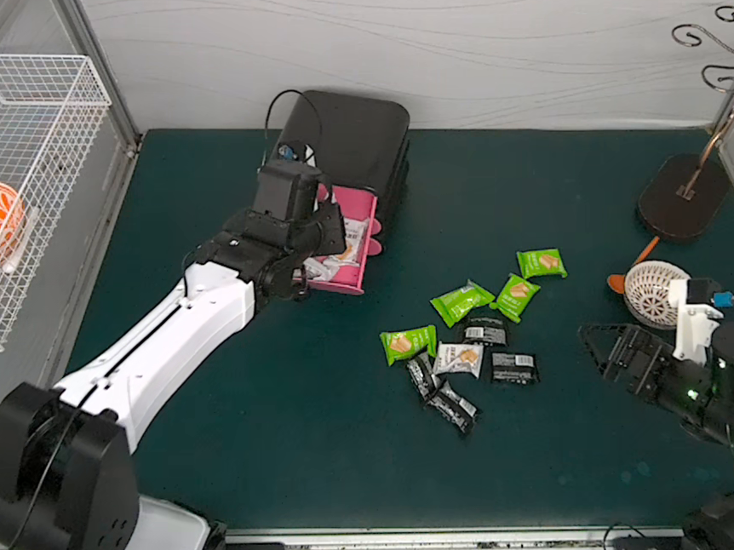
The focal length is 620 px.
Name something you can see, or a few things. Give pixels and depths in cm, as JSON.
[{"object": "black cookie packet", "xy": [515, 368], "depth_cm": 91.4}, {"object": "black mug tree stand", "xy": [685, 197], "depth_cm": 112.3}, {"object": "orange spoon", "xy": [616, 283], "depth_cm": 100.5}, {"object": "green cookie packet", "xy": [536, 263], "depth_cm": 103.6}]
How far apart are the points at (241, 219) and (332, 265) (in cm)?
27.6
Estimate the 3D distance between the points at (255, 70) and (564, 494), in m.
0.865
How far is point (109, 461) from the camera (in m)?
0.412
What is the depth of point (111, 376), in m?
0.466
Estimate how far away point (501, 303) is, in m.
0.986
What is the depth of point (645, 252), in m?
1.057
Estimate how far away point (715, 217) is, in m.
1.087
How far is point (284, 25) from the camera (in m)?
1.085
